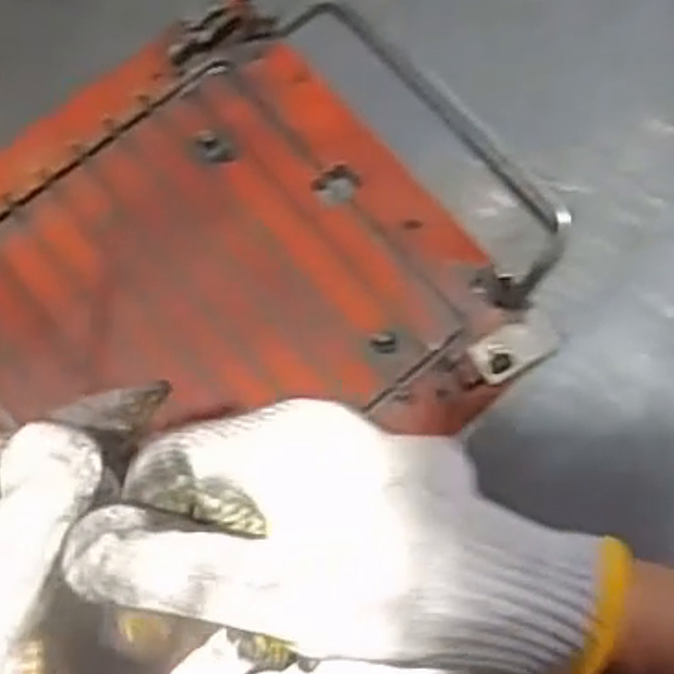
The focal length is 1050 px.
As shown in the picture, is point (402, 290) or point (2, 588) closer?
point (2, 588)

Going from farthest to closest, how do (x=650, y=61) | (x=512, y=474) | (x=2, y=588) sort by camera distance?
(x=650, y=61), (x=512, y=474), (x=2, y=588)

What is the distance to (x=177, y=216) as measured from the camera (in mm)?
482

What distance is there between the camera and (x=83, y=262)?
1.570ft

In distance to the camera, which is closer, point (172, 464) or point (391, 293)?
point (172, 464)

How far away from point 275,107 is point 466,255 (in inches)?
4.56

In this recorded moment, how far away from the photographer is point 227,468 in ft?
0.95

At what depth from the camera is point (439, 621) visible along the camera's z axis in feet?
0.90

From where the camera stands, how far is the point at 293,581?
0.28 meters

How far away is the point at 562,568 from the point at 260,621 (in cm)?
8.2

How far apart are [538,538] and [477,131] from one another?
0.27 m

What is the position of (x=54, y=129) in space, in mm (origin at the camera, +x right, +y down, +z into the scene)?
(-135, -99, 505)

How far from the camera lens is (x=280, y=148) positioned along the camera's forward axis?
0.49 metres

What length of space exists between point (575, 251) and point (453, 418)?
101 mm

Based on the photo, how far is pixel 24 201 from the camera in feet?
1.61

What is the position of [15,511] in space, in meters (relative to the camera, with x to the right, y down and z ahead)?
(-0.086, 0.047, 0.282)

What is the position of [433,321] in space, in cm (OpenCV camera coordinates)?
(4.3, -0.7, 46.1)

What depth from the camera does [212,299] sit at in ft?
1.55

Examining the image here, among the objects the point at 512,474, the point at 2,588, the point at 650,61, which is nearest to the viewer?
the point at 2,588

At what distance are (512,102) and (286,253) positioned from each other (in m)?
0.14

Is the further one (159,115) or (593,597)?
(159,115)

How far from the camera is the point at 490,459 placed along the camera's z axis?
44.8cm

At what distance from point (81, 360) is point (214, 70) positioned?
0.15 metres
